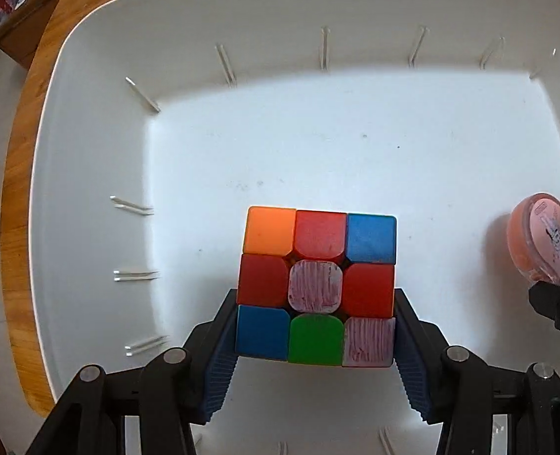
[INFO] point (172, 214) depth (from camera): 16.8 cm
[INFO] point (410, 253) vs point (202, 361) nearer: point (202, 361)
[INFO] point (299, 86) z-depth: 17.1 cm
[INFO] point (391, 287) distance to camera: 9.6 cm
